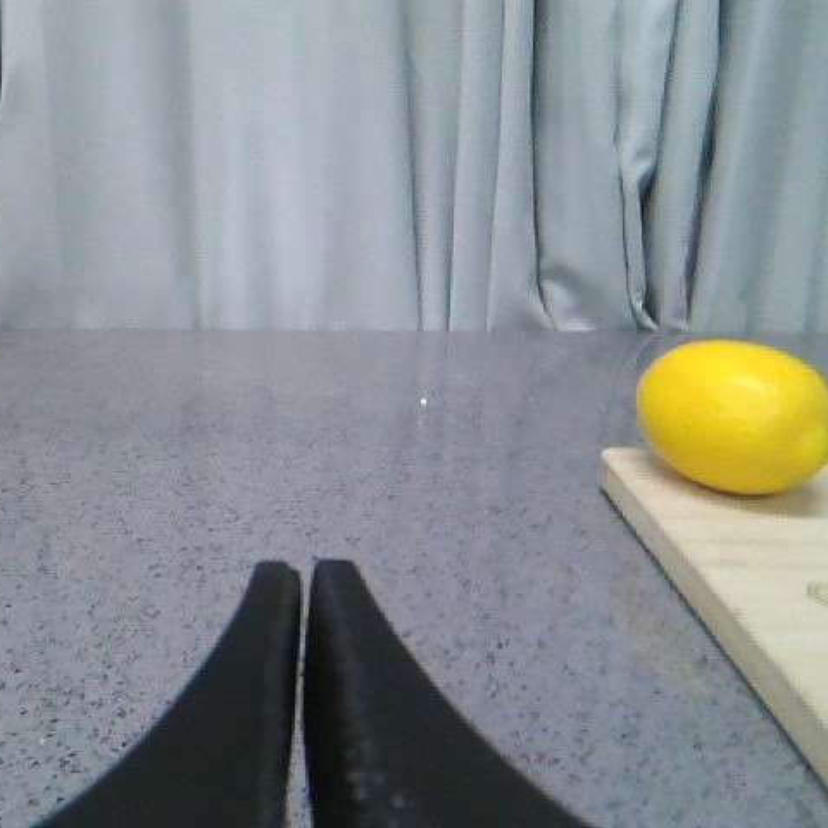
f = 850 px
Q: State the lateral offset of the lemon at (740, 414) with respect to the gripper tips. Round it. Spell it out.
A: right eighteen centimetres
Q: Along the approach vector, what's the offset from the TCP to the lemon at (740, 414)? Round it. Spell it out.
A: twenty-two centimetres
